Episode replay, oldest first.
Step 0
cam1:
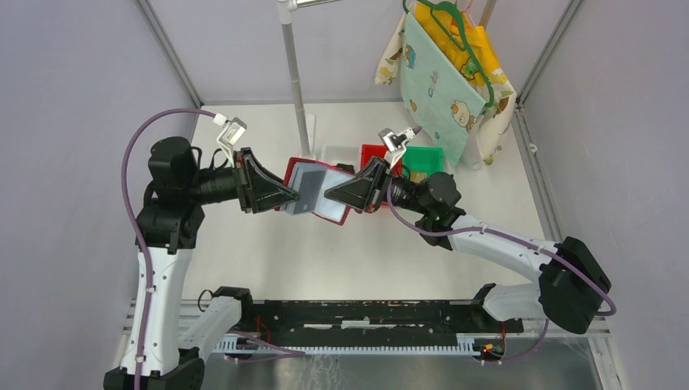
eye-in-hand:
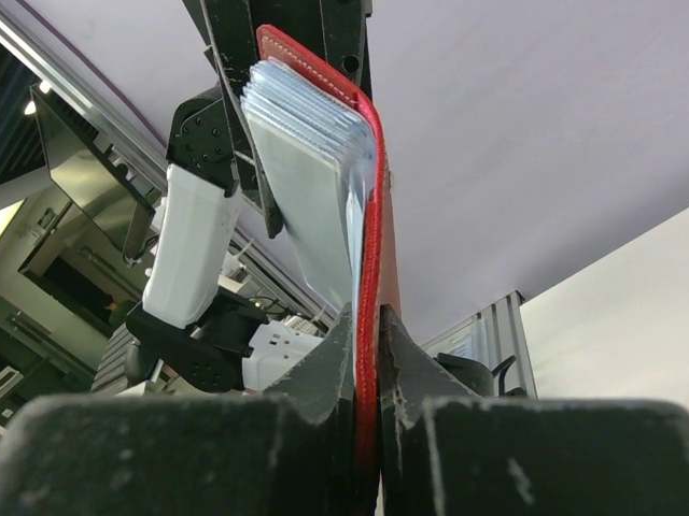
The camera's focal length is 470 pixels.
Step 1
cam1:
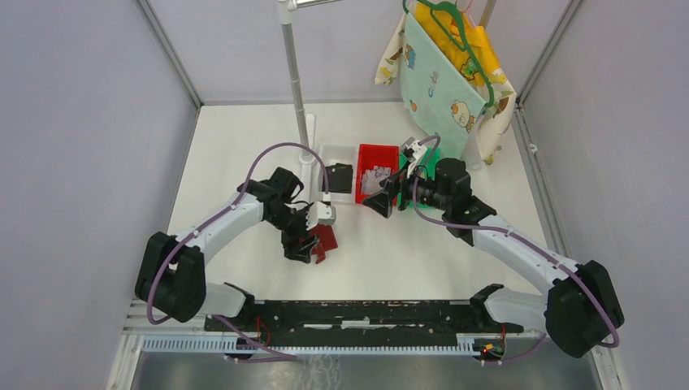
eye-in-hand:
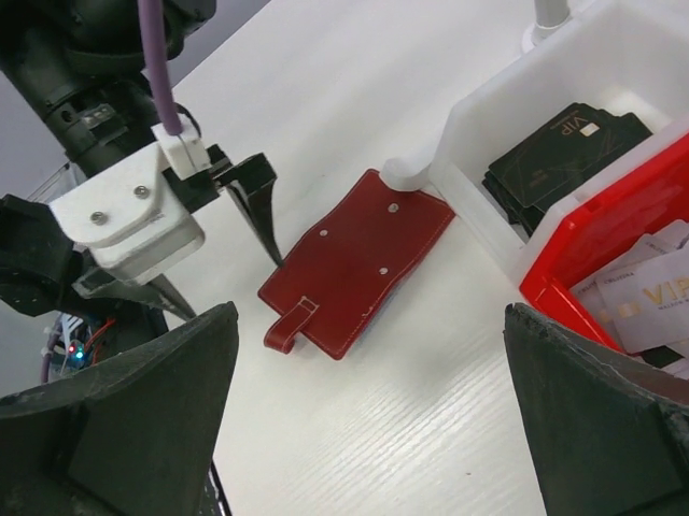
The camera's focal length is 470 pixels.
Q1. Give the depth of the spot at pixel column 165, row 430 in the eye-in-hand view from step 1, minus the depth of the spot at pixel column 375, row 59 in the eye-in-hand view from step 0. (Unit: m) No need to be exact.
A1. -0.53 m

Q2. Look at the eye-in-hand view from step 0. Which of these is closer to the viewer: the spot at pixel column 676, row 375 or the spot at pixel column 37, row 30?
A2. the spot at pixel column 676, row 375

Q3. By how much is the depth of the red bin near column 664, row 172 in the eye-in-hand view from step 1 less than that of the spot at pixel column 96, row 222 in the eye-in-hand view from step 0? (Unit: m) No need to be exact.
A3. 0.59 m

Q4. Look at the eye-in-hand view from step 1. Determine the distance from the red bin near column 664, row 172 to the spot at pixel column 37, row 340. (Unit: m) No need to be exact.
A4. 0.64 m

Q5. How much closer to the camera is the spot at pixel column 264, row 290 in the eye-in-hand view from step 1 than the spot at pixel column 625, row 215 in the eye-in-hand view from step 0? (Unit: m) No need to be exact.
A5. 0.24 m

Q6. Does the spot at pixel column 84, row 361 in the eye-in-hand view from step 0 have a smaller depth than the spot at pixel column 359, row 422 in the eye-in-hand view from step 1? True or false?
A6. false

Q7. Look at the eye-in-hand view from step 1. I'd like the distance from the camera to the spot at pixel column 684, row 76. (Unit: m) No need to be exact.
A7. 0.29 m

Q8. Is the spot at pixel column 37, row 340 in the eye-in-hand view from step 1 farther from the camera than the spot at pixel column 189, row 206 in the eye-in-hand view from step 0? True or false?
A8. true

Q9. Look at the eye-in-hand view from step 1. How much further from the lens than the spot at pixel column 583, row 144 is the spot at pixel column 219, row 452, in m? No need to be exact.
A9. 0.06 m

